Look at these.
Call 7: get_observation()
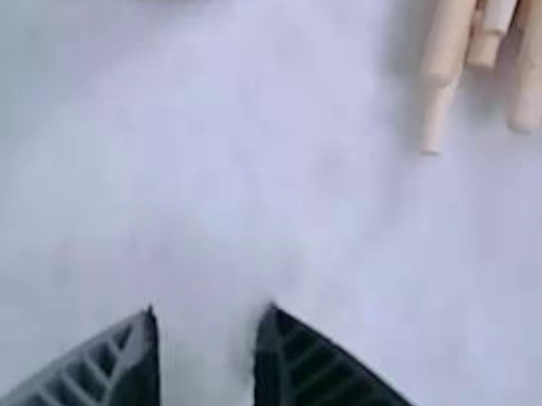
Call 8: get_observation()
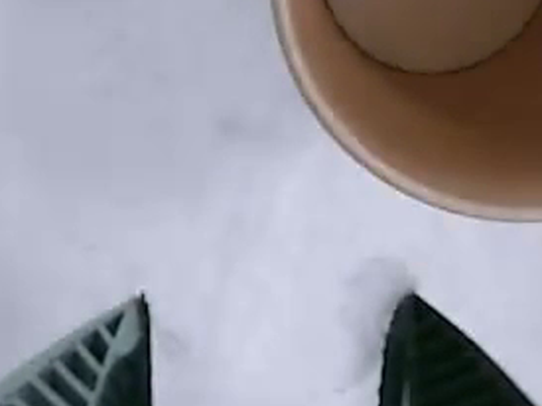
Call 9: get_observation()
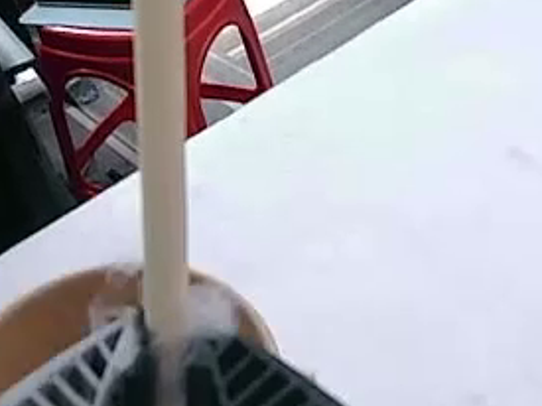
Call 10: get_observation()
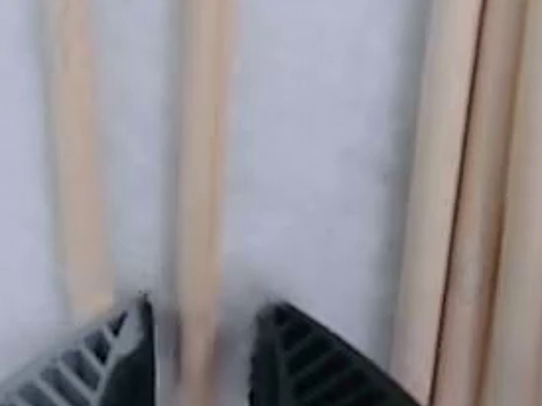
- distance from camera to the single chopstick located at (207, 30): 10.8cm.
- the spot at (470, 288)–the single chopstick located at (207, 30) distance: 4.9cm.
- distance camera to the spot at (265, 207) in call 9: 48.2cm.
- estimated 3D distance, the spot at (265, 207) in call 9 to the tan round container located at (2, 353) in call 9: 29.2cm.
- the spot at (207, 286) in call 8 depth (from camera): 23.9cm.
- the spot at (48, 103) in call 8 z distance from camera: 22.4cm.
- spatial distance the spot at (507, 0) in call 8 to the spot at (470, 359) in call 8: 12.3cm.
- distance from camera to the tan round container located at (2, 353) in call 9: 19.8cm.
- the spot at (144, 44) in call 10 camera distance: 11.0cm.
